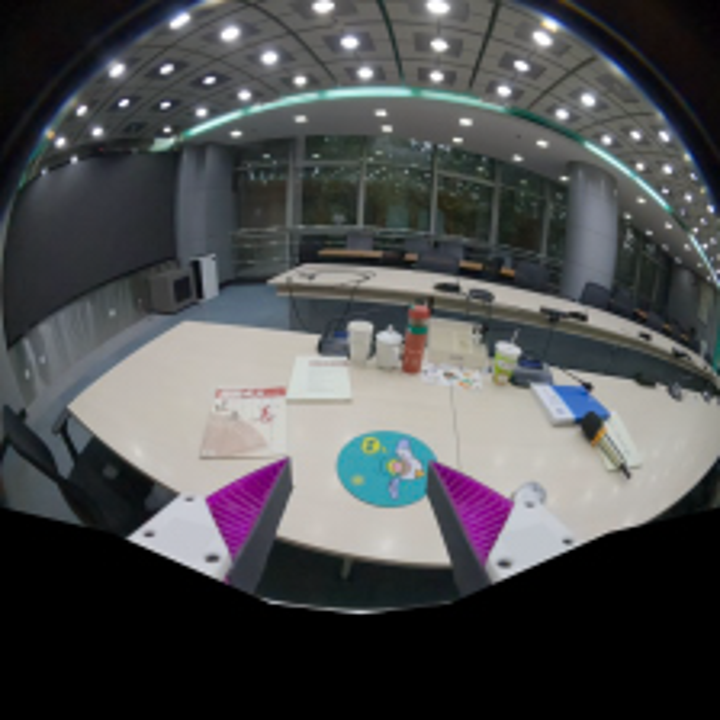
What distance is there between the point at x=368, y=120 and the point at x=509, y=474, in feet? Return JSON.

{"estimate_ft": 16}

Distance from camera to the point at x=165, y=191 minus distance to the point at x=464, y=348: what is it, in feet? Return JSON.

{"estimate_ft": 7}

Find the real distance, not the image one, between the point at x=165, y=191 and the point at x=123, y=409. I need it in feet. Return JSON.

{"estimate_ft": 15}

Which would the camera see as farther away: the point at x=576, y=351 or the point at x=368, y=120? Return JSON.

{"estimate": "point at x=368, y=120"}

